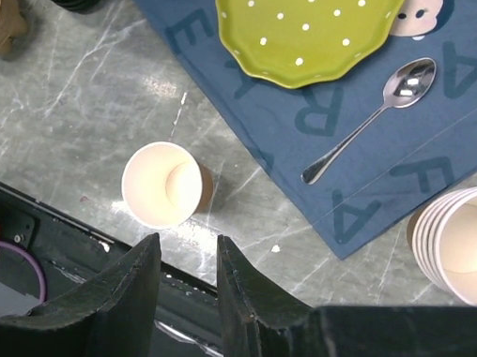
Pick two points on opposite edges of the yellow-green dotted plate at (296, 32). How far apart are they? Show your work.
Actual span: about 17.7 cm
Edges: (220, 32), (388, 32)
Apparent span = 388 - 220 = 168 px
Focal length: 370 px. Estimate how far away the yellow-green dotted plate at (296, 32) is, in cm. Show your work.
Distance = focal length * actual span / apparent span = 370 * 17.7 / 168 = 39.0 cm
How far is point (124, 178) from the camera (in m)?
0.38
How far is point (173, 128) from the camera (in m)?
0.47
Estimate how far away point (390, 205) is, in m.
0.39
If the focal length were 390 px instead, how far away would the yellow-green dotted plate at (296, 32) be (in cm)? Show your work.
Distance = focal length * actual span / apparent span = 390 * 17.7 / 168 = 41.1 cm
